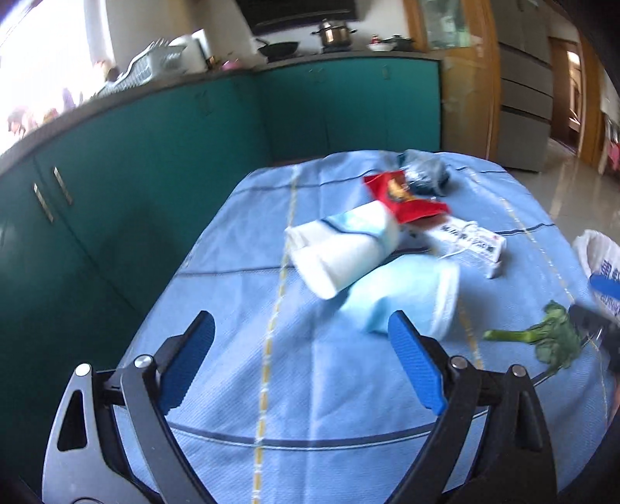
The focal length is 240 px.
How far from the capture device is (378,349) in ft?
0.507

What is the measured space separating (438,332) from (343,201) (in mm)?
218

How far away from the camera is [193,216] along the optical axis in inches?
31.94

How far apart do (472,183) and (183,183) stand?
83.2cm

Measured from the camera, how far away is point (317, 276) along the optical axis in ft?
0.553

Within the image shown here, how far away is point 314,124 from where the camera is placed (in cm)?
151.9

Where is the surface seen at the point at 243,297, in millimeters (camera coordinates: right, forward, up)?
(-53, 217, -44)

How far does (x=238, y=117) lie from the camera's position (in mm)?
1146

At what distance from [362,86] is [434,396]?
171.3 centimetres

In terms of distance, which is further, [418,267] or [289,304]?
[289,304]

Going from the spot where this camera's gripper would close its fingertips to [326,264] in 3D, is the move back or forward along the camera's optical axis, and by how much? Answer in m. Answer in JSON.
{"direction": "forward", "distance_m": 0.037}

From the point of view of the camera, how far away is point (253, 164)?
4.425ft

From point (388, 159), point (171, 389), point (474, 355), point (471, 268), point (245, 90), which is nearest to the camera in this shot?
point (171, 389)

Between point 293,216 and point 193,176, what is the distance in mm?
680

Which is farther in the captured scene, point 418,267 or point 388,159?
point 388,159

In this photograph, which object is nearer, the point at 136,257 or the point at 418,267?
the point at 418,267

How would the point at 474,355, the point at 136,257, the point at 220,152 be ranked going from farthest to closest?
the point at 220,152, the point at 136,257, the point at 474,355

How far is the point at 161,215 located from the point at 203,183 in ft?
0.924

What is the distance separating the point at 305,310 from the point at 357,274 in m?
0.054

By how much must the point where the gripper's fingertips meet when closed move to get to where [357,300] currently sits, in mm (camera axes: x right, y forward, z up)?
(37, 18, 2)

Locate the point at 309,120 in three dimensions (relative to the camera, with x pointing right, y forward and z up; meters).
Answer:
(0.067, 1.500, 0.913)

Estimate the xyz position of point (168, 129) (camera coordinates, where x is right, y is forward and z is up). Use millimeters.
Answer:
(-447, 642, 409)

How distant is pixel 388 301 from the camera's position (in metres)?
0.135

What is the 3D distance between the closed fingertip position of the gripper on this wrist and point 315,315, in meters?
0.061

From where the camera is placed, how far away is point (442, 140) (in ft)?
4.653

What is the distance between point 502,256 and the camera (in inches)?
7.26

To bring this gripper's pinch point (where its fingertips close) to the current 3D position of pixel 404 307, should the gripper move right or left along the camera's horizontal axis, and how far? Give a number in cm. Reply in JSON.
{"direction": "right", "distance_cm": 6.3}
